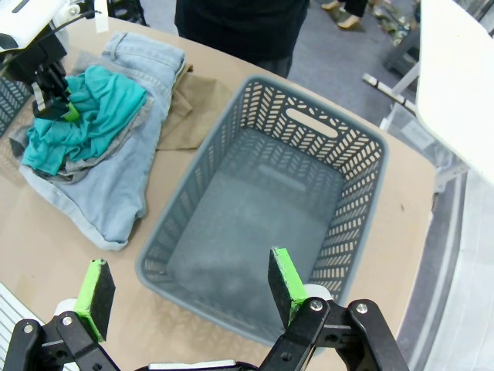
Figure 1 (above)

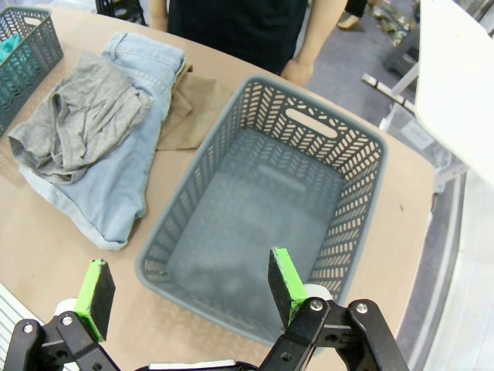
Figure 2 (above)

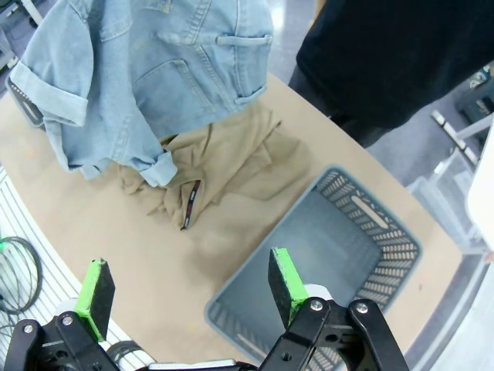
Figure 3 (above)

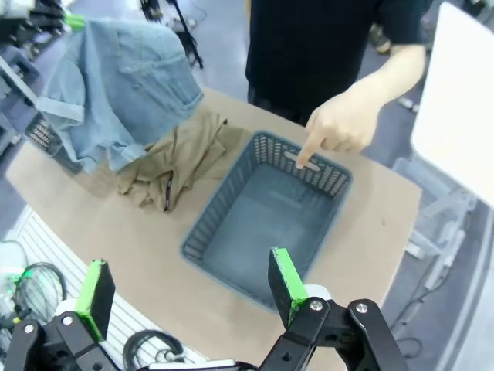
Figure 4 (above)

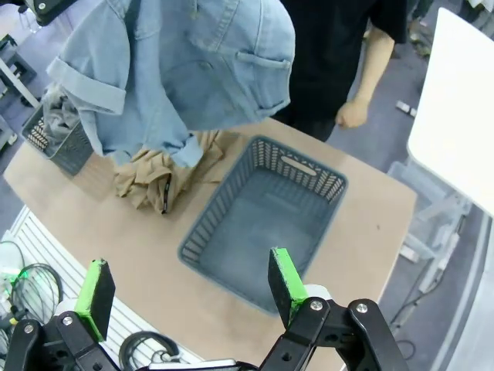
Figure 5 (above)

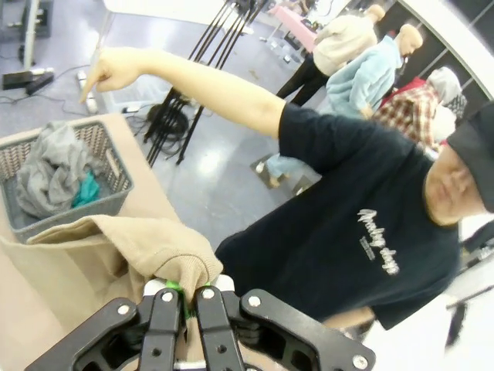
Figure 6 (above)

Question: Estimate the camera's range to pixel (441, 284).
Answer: 364 mm.

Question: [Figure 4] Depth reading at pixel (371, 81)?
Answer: 385 mm.

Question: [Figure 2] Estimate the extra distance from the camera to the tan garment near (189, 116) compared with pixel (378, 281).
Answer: 57 mm.

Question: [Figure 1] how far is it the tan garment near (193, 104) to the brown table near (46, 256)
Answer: 357 mm.

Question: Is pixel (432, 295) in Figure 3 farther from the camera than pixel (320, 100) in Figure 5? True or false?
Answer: False.

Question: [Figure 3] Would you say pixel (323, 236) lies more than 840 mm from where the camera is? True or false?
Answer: False.

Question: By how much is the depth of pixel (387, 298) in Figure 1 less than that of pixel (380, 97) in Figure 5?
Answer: 1366 mm.

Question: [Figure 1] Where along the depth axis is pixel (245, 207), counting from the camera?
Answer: 424 mm.

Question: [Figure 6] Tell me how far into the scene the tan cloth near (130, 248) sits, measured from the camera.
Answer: 129 mm.

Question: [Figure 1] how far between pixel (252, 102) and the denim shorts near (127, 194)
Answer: 222 mm.

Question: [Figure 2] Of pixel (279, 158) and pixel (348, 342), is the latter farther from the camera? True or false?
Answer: False.

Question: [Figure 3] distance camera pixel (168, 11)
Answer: 183 mm.

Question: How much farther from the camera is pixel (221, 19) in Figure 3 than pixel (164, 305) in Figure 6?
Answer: 101 mm.

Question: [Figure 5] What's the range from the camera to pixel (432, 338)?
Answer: 1182 mm.

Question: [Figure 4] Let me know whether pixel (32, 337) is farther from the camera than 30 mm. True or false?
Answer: True.

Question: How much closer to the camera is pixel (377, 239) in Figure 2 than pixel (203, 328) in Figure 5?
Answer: 149 mm.

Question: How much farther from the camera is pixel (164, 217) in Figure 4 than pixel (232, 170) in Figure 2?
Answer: 277 mm.

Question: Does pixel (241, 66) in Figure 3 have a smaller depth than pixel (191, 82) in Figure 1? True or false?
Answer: True.

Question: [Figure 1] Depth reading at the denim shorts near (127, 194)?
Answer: 382 mm.

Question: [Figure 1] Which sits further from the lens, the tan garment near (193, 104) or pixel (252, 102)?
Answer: The tan garment near (193, 104).

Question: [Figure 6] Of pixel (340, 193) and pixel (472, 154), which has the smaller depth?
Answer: Pixel (472, 154).

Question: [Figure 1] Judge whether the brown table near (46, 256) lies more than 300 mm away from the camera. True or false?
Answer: True.

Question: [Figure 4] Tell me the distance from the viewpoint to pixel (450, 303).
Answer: 1218 mm.

